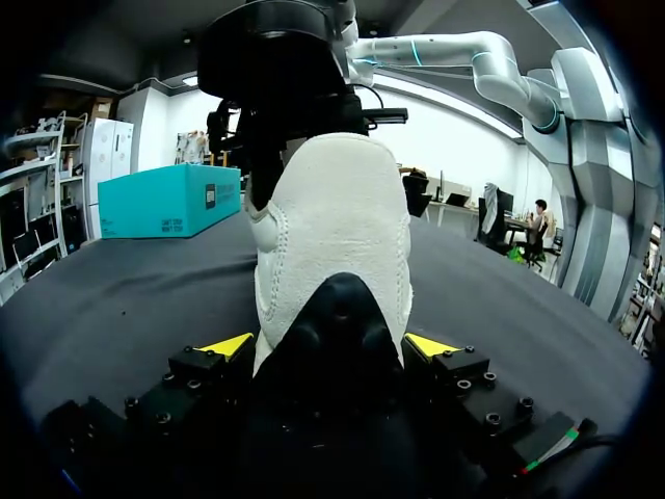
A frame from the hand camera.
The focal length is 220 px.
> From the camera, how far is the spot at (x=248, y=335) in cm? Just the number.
9.5
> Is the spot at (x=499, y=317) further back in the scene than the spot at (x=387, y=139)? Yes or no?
no
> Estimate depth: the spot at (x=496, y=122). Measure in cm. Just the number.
259.4
